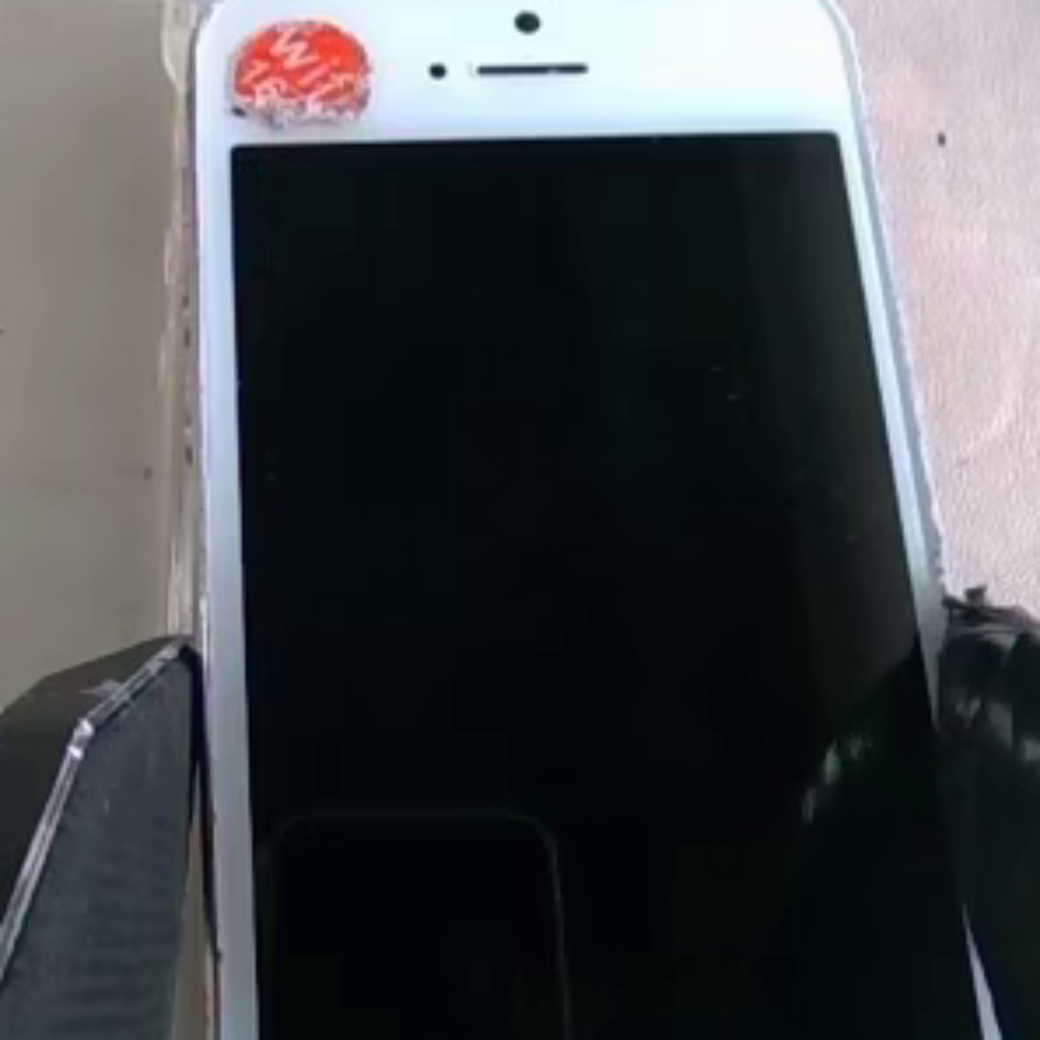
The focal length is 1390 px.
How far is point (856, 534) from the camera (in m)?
0.108
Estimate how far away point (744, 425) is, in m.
0.110
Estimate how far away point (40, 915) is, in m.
0.066
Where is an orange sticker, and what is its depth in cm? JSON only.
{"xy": [299, 71], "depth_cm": 11.6}
